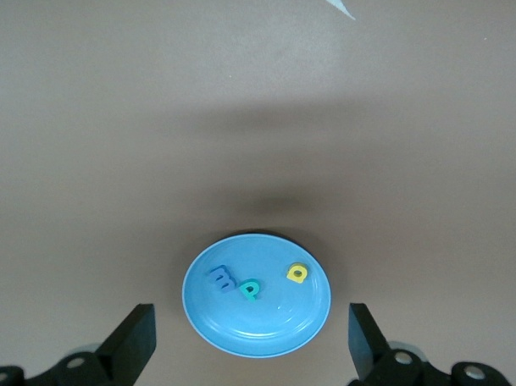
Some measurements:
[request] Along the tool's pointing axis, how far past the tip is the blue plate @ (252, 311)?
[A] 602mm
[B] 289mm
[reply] B
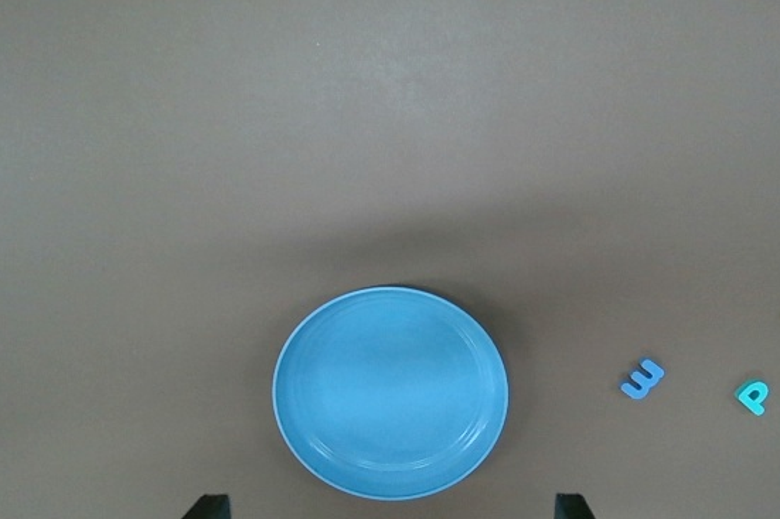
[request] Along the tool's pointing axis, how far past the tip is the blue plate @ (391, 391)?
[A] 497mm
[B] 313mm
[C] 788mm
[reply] B
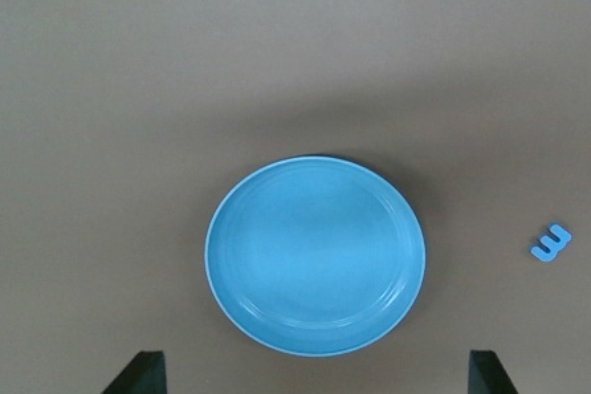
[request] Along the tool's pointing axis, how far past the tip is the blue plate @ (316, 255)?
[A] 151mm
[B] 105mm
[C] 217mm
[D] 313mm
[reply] D
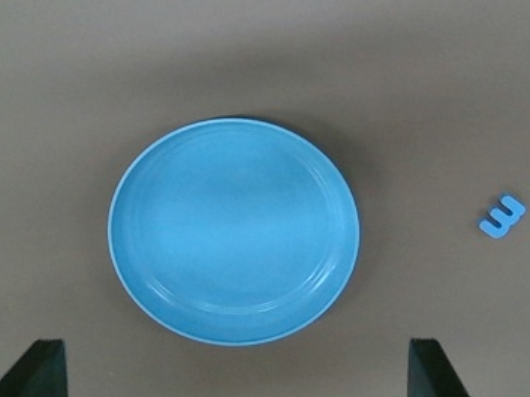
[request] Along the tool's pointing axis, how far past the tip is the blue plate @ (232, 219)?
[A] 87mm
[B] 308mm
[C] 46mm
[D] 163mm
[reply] B
